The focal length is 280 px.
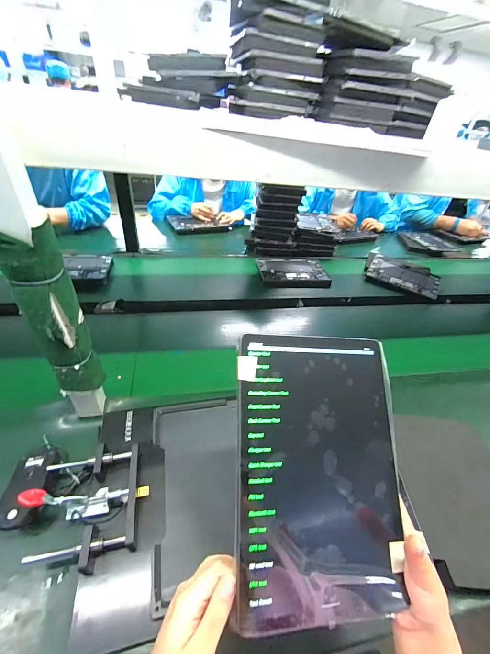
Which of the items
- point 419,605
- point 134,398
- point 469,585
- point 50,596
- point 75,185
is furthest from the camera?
point 75,185

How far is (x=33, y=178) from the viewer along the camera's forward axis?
3.547 feet

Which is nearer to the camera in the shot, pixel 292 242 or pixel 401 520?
pixel 401 520

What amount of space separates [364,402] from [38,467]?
19.18 inches

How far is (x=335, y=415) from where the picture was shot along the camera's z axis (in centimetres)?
29.3

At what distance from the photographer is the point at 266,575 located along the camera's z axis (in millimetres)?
243

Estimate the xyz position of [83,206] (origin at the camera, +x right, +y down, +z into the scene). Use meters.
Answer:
(-0.659, -0.495, 1.146)

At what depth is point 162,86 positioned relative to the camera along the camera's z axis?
23.44 inches

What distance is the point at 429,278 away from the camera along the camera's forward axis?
1.095 m

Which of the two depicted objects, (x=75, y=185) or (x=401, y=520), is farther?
(x=75, y=185)

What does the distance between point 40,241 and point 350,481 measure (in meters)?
0.420

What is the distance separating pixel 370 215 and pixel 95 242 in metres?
1.463

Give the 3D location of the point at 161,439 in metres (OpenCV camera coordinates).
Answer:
(-0.145, 0.195, 0.486)

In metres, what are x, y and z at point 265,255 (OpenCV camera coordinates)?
(0.086, -0.301, 1.187)

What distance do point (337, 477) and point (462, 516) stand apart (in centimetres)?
32.8

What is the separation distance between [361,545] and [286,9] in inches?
35.79

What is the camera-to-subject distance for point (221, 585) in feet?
0.801

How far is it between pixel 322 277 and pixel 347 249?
598 mm

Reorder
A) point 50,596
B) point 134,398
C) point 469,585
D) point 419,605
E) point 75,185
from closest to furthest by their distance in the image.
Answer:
point 419,605, point 50,596, point 469,585, point 134,398, point 75,185

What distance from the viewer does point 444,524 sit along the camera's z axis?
1.390ft

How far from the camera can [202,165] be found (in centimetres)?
44.1

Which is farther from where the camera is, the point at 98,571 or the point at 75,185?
the point at 75,185

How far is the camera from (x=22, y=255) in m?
0.310
